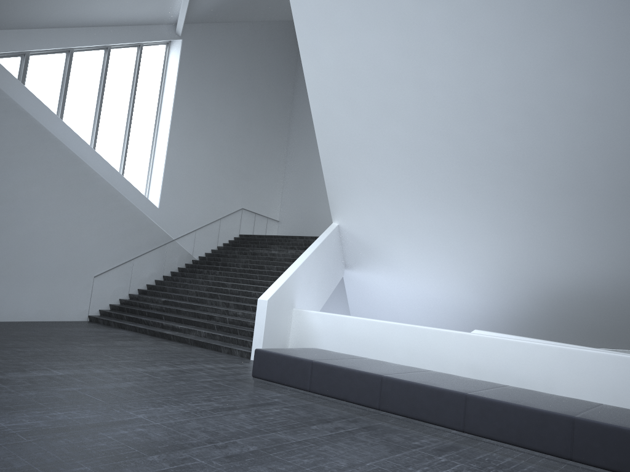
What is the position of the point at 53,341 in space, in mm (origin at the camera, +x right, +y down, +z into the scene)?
(-5157, 2084, 10774)

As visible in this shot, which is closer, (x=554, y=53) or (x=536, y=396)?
(x=536, y=396)

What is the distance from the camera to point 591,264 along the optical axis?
1133 centimetres

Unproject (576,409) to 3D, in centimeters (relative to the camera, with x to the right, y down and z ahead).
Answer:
(288, 191, 601)

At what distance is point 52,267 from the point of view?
14.4 meters

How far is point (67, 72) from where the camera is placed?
1500 cm

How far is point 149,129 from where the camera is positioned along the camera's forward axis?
720 inches

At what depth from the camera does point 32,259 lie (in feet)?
45.3

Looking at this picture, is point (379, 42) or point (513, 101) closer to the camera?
point (513, 101)

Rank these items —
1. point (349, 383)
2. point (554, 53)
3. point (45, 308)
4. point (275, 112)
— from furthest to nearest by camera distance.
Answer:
point (275, 112)
point (45, 308)
point (554, 53)
point (349, 383)

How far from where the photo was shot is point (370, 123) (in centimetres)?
1284

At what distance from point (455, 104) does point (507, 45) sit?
1.77 metres

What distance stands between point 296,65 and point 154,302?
1521 centimetres

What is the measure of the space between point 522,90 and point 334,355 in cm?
566

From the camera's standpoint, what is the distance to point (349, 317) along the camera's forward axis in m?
12.0

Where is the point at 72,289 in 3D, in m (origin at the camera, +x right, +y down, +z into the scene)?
(-6.67, 1.48, 14.99)

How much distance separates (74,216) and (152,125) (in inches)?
193

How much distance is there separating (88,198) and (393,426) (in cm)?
1178

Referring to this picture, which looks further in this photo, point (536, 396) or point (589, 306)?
point (589, 306)

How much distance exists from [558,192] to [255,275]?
915 centimetres

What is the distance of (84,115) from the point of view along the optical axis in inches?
621

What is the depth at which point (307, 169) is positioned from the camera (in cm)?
2527

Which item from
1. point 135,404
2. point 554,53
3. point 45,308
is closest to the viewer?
point 135,404
